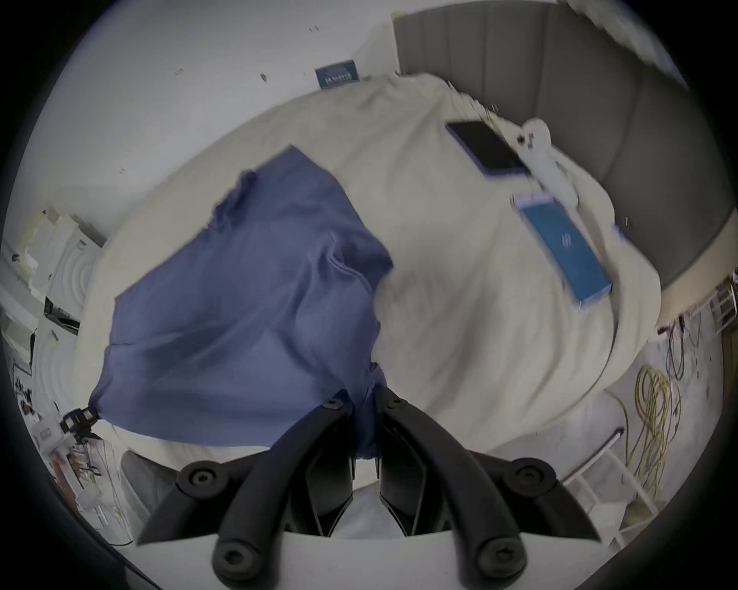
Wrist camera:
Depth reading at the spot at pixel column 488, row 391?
Roughly 144 millimeters.

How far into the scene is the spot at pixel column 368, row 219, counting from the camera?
Roughly 237 millimeters.

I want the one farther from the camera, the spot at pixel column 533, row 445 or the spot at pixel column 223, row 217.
The spot at pixel column 223, row 217.

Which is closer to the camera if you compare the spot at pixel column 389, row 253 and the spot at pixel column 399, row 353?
The spot at pixel column 399, row 353.

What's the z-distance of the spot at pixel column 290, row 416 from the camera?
Roughly 169 millimeters.

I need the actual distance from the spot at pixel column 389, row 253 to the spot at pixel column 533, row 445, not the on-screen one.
Roughly 222 millimeters.

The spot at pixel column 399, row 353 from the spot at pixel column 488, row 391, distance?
Roughly 79 millimeters.

